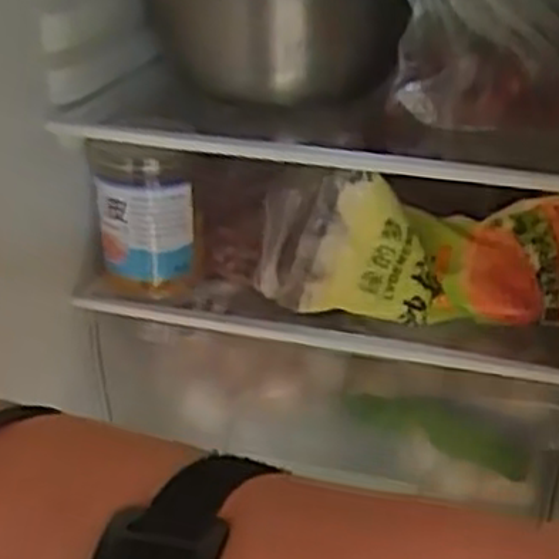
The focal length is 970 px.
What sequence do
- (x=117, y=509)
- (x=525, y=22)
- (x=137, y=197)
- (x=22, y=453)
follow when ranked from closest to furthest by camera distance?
(x=117, y=509)
(x=22, y=453)
(x=525, y=22)
(x=137, y=197)

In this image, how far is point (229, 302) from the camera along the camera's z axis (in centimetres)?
82.8

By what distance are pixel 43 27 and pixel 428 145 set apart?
0.949 feet

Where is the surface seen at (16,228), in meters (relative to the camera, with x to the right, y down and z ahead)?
(-0.198, -0.038, 0.753)

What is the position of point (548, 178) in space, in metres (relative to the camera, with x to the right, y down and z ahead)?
(0.176, -0.066, 0.623)

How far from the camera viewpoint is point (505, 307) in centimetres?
72.9

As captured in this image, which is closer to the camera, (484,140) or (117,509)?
(117,509)

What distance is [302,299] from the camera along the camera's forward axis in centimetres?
75.8

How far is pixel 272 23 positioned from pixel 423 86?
114mm

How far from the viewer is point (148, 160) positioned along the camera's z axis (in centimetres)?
73.1

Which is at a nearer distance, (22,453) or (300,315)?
(22,453)

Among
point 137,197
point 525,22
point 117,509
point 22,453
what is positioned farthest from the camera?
point 137,197

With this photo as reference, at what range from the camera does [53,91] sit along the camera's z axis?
74.0 centimetres

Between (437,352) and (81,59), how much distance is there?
343mm

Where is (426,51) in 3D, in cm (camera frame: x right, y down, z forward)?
(10.7, -16.6, 70.6)

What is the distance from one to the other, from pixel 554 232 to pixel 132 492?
20.25 inches

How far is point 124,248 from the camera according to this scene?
0.768 meters

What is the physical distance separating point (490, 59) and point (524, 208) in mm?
119

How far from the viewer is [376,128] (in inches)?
28.94

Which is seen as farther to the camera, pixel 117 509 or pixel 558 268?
pixel 558 268

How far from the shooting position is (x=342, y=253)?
739mm

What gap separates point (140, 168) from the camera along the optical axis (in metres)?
0.737

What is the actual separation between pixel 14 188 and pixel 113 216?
7.3cm
